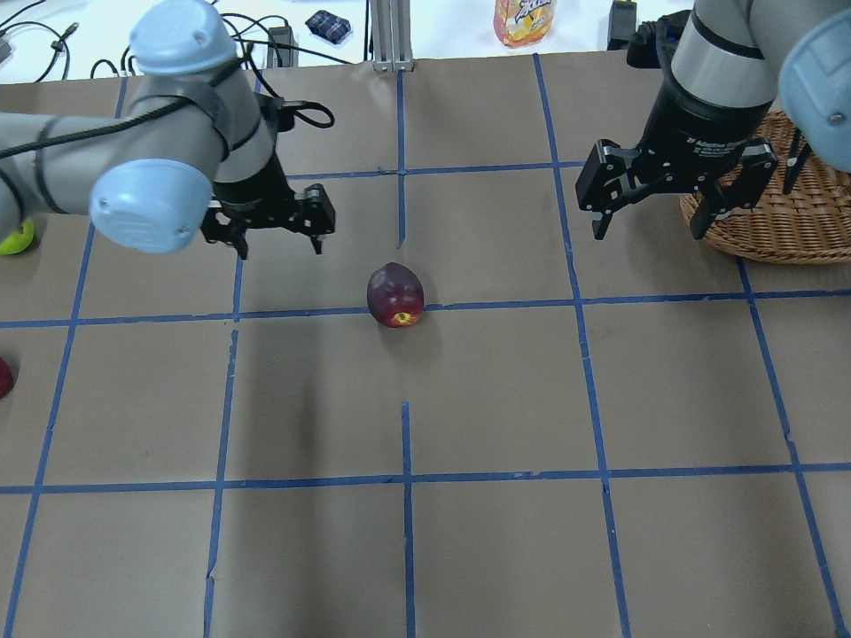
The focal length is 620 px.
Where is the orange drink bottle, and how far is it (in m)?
(517, 23), 1.147 m
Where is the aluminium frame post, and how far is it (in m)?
(390, 19), 0.973 m
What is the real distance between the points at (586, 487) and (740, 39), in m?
0.546
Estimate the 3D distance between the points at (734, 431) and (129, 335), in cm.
83.1
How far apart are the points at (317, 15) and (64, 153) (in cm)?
92.2
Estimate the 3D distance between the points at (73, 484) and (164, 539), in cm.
14.7
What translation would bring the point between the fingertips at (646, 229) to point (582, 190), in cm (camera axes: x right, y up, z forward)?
-7.4, 2.8, -4.2
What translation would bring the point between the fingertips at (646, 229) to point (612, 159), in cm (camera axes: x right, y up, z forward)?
-6.5, 4.3, -9.1
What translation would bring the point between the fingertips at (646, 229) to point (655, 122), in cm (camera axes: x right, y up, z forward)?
-4.1, 6.4, -11.6
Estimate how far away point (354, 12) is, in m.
1.235
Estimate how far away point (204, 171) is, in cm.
46.0
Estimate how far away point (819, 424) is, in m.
0.787
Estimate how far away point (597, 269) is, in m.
0.895
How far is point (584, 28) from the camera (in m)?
1.198
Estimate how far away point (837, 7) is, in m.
0.282
